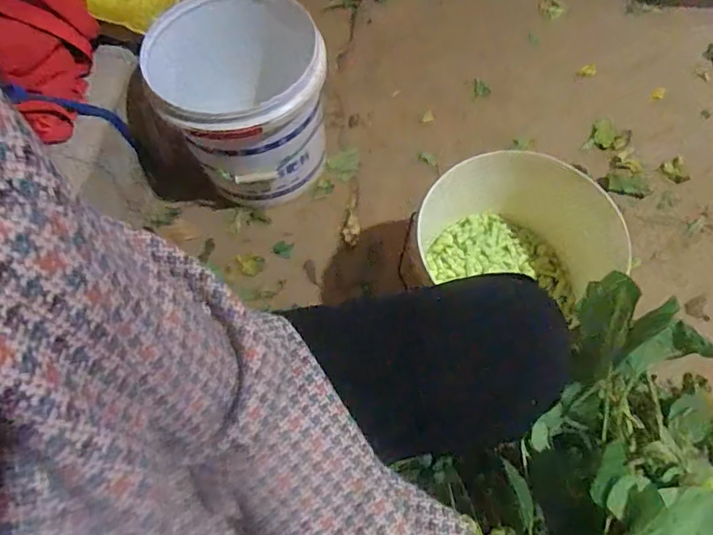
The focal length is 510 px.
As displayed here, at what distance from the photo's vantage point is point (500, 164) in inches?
25.81

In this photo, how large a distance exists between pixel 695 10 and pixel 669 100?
0.22 m

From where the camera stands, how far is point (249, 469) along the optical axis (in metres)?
0.34

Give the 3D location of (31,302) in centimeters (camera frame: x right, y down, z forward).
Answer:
(-10.3, 1.1, 16.8)

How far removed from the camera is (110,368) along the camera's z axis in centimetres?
20.4

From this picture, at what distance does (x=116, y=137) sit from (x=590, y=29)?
894mm

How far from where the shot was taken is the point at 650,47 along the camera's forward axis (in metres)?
0.97

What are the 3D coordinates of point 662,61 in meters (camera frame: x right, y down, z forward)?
(0.597, -0.401, 0.966)

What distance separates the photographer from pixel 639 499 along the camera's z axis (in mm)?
395

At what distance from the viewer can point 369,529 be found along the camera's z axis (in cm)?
33.9

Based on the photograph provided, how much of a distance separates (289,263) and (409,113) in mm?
376

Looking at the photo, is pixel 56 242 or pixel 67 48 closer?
pixel 56 242

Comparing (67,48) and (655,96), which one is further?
(655,96)

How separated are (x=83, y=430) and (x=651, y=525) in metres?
0.40

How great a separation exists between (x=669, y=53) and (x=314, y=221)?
77.2cm

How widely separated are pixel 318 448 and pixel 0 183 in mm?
251

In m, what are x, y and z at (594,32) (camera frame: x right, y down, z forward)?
(0.471, -0.463, 0.980)

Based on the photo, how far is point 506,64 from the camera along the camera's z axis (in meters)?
0.98

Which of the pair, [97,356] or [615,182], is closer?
[97,356]

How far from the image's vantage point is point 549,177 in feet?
2.19

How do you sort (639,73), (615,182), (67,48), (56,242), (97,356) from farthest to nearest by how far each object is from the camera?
1. (639,73)
2. (615,182)
3. (67,48)
4. (97,356)
5. (56,242)

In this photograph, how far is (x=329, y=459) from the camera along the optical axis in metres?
0.35

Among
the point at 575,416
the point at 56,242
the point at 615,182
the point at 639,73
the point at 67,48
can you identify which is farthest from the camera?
the point at 639,73
